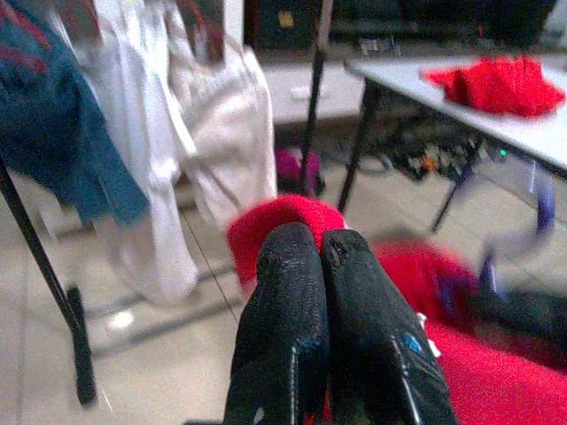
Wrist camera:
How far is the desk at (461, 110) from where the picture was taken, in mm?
708 mm
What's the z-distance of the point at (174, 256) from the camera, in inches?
31 in
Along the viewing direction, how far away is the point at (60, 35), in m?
0.57 m
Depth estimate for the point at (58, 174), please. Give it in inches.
26 in
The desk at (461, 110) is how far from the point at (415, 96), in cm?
10 cm
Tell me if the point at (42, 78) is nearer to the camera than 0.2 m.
No
